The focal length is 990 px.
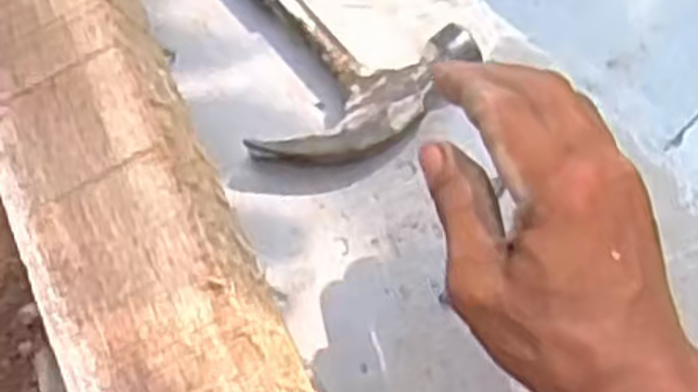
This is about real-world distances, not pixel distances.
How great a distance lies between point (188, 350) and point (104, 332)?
0.092 ft

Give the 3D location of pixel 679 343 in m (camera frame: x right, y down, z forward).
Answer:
(0.106, 0.048, 0.312)

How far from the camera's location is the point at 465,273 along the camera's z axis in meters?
0.323

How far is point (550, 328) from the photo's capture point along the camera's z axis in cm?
30.6

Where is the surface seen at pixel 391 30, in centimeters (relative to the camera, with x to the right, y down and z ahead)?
(2.1, -8.0, 47.8)

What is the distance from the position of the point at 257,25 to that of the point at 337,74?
2.06 inches

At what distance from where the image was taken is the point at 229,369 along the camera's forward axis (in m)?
0.294

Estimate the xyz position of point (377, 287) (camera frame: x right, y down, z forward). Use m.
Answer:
(0.013, 0.041, 0.453)

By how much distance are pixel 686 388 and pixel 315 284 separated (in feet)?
0.643

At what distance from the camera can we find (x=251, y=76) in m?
0.483

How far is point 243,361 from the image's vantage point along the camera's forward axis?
0.293 meters

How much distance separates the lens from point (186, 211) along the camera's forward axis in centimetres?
31.3

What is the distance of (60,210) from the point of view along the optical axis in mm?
327

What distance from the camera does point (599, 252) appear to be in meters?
0.305

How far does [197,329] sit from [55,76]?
0.104 m

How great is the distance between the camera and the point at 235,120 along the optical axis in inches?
18.81
